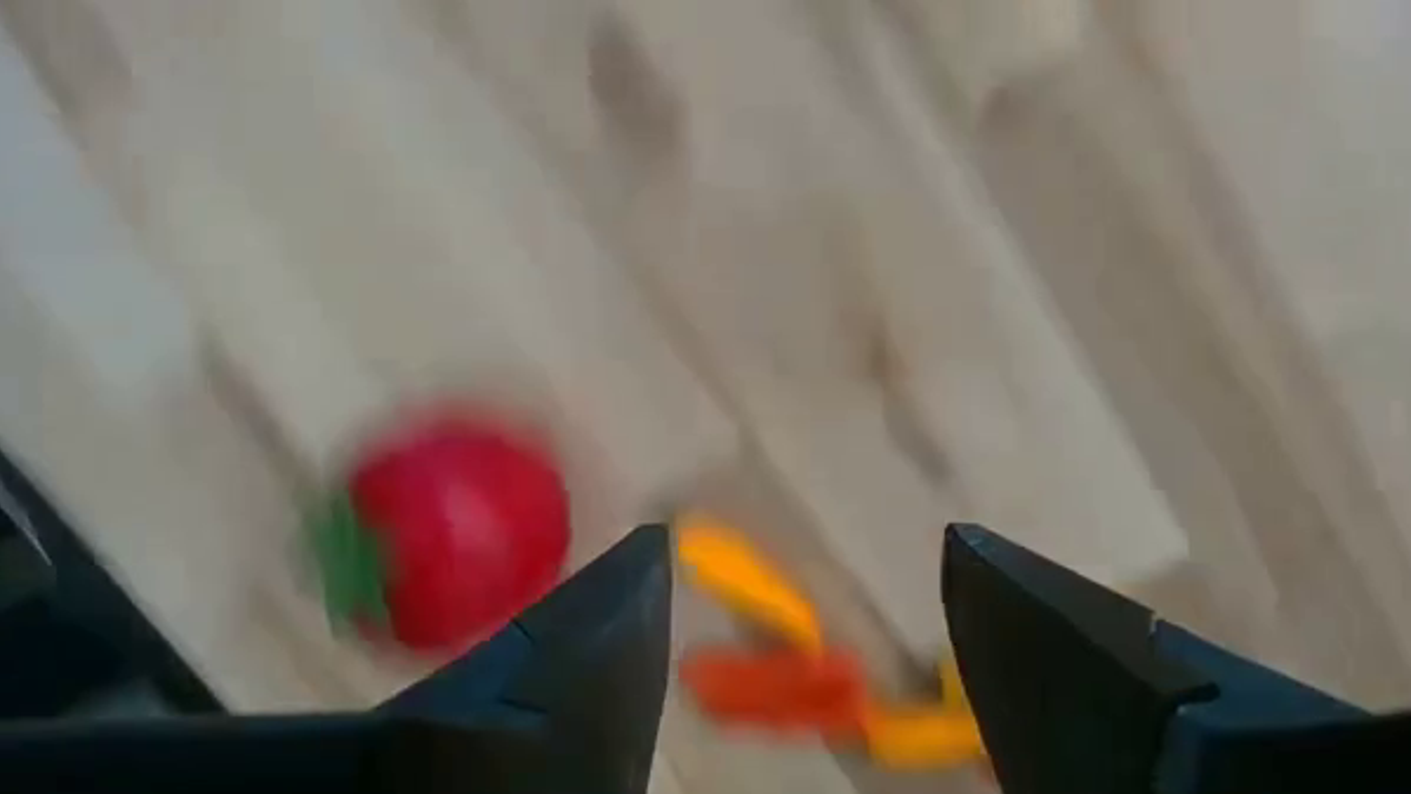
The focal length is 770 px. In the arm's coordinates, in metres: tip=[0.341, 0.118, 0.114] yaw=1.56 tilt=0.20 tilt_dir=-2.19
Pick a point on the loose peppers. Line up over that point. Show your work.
Loose peppers: at (792, 660)
Where the gripper would land: (853, 391)
Offset right in the picture ≈ -0.015 m
Offset up in the picture ≈ -0.085 m
Picture right, in the arm's axes = (cos(yaw), sin(yaw)) = (cos(1.56), sin(1.56)) = (0.011, 1.000)
Picture up, in the arm's axes = (-sin(yaw), cos(yaw)) = (-1.000, 0.011)
Move = offset right * picture right + offset up * picture up = -0.015 * (0.011, 1.000) + (-0.085) * (-1.000, 0.011) = (0.085, -0.016) m
New position = tip + move = (0.341, 0.118) + (0.085, -0.016) = (0.426, 0.102) m
Distance to move = sqrt(0.085^2 + (-0.016)^2) = 0.086 m
Already lined up (within 0.02 m)? 0.086 >= 0.02, so no
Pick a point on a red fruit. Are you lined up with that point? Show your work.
Red fruit: at (453, 531)
Where the gripper would land: (853, 391)
Offset right in the picture ≈ -0.092 m
Offset up in the picture ≈ -0.025 m
Picture right, in the arm's axes = (cos(yaw), sin(yaw)) = (cos(1.56), sin(1.56)) = (0.011, 1.000)
Picture up, in the arm's axes = (-sin(yaw), cos(yaw)) = (-1.000, 0.011)
Move = offset right * picture right + offset up * picture up = -0.092 * (0.011, 1.000) + (-0.025) * (-1.000, 0.011) = (0.024, -0.092) m
New position = tip + move = (0.341, 0.118) + (0.024, -0.092) = (0.365, 0.026) m
Distance to move = sqrt(0.024^2 + (-0.092)^2) = 0.095 m
Lined up (within 0.02 m)? 0.095 >= 0.02, so no
